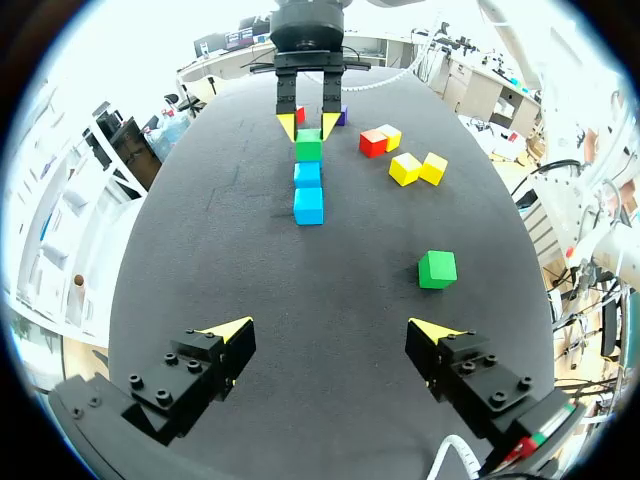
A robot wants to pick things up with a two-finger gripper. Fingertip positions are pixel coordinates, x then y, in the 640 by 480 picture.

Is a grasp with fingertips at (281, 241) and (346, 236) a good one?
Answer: No

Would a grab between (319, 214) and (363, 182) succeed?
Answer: No

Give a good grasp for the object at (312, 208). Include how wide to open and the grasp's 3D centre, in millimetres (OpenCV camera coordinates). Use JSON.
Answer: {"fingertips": [[289, 211], [332, 209]], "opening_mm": 51, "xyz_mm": [-22, -39, 243]}

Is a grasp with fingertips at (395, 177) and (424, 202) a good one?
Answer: No

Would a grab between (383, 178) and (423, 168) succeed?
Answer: No

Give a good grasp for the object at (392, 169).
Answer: [[390, 157], [420, 191]]

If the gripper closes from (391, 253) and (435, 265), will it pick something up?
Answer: No

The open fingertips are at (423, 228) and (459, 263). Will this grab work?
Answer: No

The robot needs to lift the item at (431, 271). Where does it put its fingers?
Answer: [[416, 247], [445, 302]]

